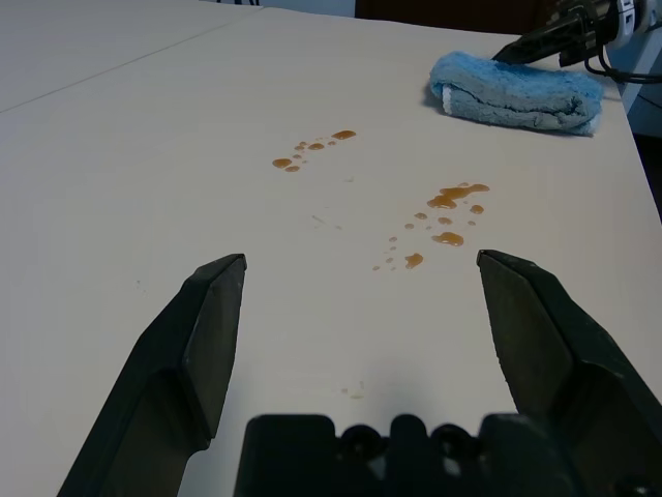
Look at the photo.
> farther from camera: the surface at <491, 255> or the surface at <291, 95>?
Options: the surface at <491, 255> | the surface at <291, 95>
the surface at <291, 95>
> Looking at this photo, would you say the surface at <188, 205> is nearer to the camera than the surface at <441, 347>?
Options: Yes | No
No
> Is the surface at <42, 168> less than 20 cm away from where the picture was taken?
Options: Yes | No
No
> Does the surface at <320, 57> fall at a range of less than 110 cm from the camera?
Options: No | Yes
Yes
